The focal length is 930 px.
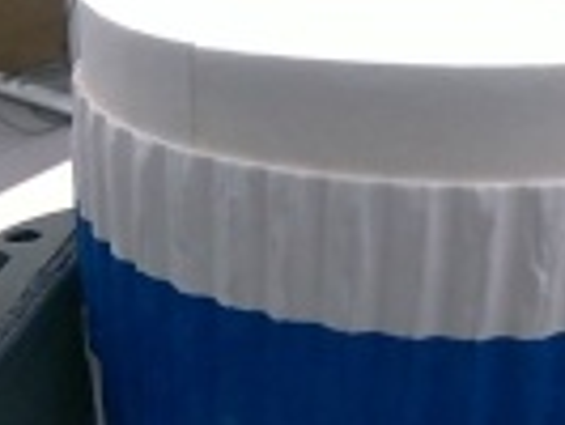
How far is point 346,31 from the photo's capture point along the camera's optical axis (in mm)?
77

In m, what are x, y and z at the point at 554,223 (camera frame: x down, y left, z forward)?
(0.001, -0.019, 0.063)

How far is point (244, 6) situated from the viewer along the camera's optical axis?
85 mm

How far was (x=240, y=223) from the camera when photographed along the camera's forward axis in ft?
0.220

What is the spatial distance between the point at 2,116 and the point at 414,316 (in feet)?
8.138

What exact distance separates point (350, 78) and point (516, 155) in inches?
0.49

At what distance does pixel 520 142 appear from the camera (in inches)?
2.44

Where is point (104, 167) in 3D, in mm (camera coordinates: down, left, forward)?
(-4, 14, 76)

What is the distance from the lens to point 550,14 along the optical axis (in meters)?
0.081

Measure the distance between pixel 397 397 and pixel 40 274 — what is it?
3.8 centimetres

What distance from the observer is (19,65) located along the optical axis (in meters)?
2.702

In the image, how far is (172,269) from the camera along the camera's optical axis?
72 mm

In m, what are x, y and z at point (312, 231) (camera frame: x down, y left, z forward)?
(0.001, -0.002, 0.065)

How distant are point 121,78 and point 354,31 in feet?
0.064

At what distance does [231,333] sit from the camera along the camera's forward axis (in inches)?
2.75

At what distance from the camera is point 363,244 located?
0.064 metres
